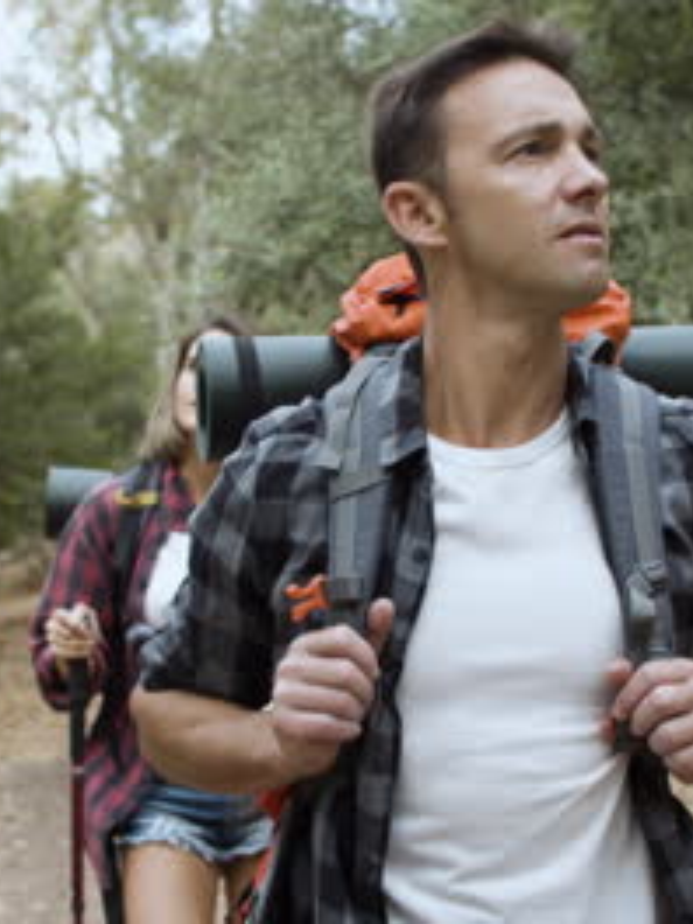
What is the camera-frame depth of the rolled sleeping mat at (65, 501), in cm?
463.7
